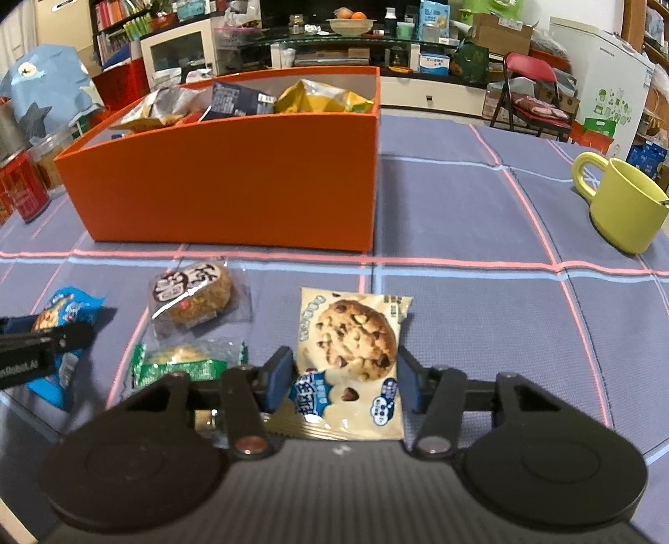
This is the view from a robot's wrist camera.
which one closer to camera, the cream cookie packet at pixel (351, 347) or point (538, 139)? Answer: the cream cookie packet at pixel (351, 347)
camera to point (387, 214) longer than camera to point (568, 484)? Answer: yes
I'd like to know how much farther point (110, 101) is than point (222, 346) from where the camera is. Answer: 107.9 cm
How far off is point (534, 357) from whoever took this picture? Answer: 16.6 cm
